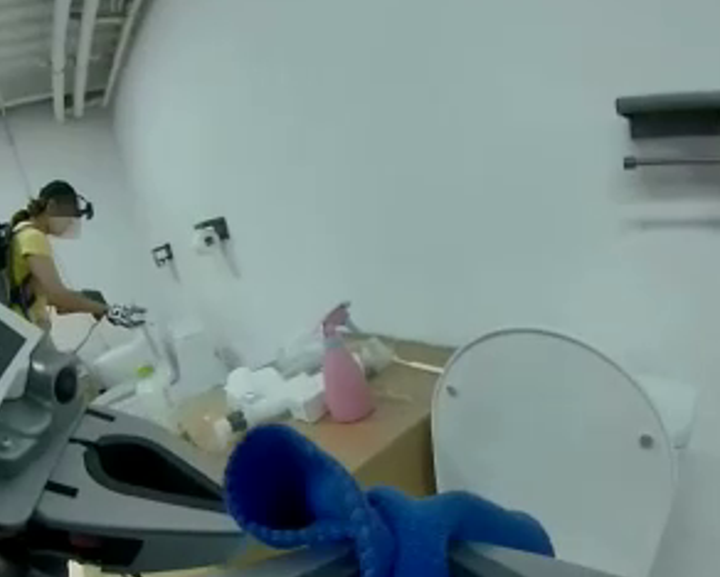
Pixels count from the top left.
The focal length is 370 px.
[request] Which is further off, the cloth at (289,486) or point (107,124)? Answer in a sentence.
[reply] In terms of distance to the camera, between the cloth at (289,486) and point (107,124) the larger belongs to point (107,124).
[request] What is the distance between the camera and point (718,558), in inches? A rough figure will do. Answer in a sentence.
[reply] Looking through the camera, point (718,558) is about 16 inches away.
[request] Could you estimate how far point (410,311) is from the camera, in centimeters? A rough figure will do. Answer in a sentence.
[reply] Point (410,311) is at a depth of 96 centimeters.
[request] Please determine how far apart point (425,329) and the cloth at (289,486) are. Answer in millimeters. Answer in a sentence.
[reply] A straight line from point (425,329) to the cloth at (289,486) would be 849 millimeters long.
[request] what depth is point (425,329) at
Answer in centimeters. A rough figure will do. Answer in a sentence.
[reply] The camera is separated from point (425,329) by 93 centimeters.
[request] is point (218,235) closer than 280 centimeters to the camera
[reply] Yes.
